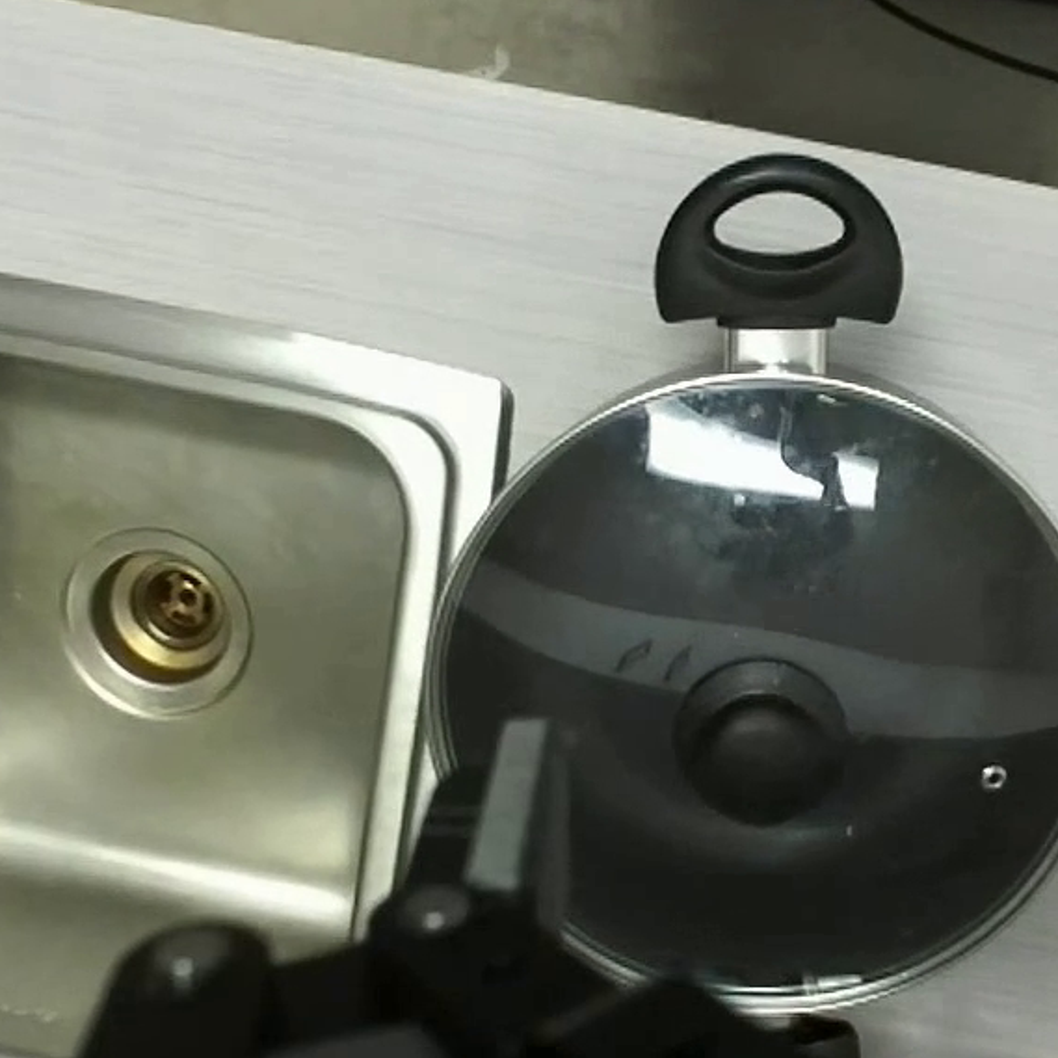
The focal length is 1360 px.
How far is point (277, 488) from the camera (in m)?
0.81
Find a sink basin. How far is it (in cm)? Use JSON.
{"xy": [0, 584], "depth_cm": 85.0}
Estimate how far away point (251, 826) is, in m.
0.88
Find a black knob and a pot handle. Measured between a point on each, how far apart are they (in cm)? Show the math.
Black knob: pixel (761, 729), depth ≈ 44.9 cm
Pot handle: pixel (744, 287), depth ≈ 45.6 cm
Offset in the image plane ≈ 14.8 cm
Depth offset = 45.6 - 44.9 = 0.7 cm
Distance = sqrt(offset in the image plane^2 + depth offset^2) = sqrt(14.8^2 + 0.7^2) = 14.8 cm
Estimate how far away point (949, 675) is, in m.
0.48
